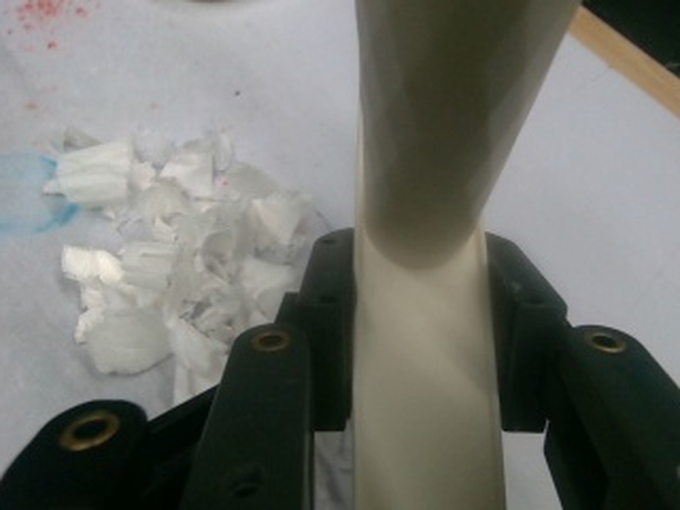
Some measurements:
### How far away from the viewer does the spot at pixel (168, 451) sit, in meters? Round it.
The distance from the camera to the spot at pixel (168, 451) is 0.07 m.

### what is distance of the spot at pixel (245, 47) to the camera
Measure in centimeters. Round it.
The camera is separated from the spot at pixel (245, 47) by 28 cm.

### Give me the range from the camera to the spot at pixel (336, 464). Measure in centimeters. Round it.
Seen from the camera, the spot at pixel (336, 464) lies at a depth of 17 cm.

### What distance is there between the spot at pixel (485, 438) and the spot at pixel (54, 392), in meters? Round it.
In the real scene, the spot at pixel (485, 438) and the spot at pixel (54, 392) are separated by 0.16 m, point to point.

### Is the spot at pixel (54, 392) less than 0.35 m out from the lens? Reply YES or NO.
YES.

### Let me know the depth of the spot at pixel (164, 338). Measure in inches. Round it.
The z-distance from the camera to the spot at pixel (164, 338) is 7 in.

